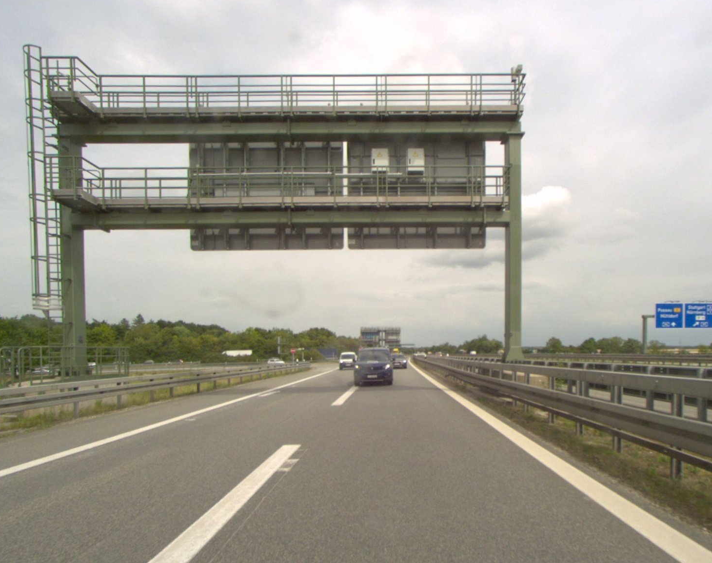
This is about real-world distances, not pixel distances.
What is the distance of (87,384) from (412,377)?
1727cm

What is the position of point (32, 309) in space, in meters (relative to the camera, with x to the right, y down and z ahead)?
(-9.56, 0.94, 14.05)

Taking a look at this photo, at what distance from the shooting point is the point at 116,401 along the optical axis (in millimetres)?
16070

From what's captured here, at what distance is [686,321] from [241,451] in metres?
80.1

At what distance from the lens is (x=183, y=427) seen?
1052cm

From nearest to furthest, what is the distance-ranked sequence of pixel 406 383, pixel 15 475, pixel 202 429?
pixel 15 475
pixel 202 429
pixel 406 383

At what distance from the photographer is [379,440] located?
7830mm

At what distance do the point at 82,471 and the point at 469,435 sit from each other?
6.51 metres

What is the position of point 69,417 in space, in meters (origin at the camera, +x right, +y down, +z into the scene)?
(-8.41, 4.07, 13.26)

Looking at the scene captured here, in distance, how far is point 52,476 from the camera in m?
6.50

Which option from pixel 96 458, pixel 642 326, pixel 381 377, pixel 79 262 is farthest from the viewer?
pixel 642 326

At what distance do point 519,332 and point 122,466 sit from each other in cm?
1162

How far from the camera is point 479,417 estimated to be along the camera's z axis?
10.5 metres

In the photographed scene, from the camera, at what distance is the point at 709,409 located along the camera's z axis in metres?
4.06

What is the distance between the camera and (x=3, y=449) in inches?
349

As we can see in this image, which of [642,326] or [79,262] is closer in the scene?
[79,262]

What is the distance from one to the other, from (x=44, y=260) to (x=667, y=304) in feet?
259

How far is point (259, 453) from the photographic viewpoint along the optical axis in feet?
24.1

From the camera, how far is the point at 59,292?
14943mm

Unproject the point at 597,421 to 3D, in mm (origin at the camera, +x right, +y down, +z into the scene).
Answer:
(3482, 1994, 5895)

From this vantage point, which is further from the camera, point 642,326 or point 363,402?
point 642,326

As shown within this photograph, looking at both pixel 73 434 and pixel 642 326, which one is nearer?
pixel 73 434

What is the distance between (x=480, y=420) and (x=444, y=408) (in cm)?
209
